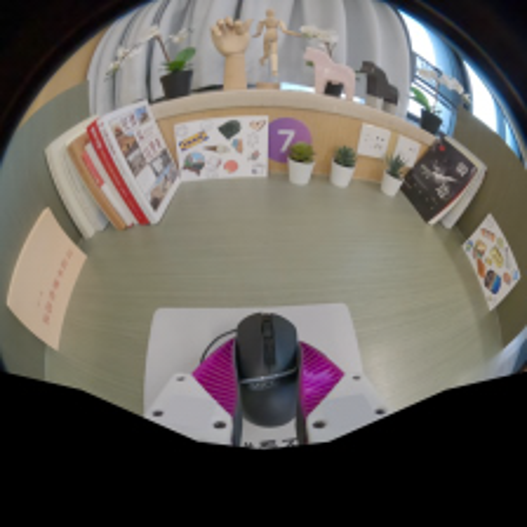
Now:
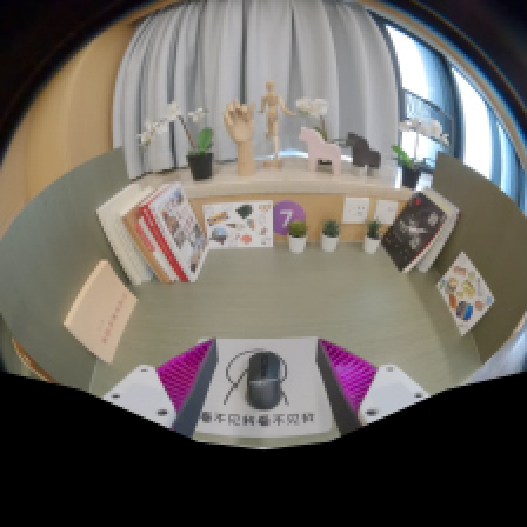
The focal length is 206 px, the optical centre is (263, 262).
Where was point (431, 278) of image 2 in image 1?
[456, 237]
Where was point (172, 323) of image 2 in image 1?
[123, 286]
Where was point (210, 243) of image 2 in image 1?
[182, 174]
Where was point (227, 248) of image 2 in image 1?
[204, 179]
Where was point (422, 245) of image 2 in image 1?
[451, 196]
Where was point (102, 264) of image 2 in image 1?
[43, 214]
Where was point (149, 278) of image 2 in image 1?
[102, 227]
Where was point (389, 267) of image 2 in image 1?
[412, 215]
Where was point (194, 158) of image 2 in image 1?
[168, 76]
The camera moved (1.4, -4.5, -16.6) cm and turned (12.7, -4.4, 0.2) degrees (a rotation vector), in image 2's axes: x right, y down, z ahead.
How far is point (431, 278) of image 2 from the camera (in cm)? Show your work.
Match in image 1: (456, 237)
Lens distortion: too large to triangulate
Estimated depth ≈ 49.5 cm
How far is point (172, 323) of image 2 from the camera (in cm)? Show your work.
Match in image 1: (123, 286)
Lens distortion: too large to triangulate
Estimated depth ≈ 43.2 cm
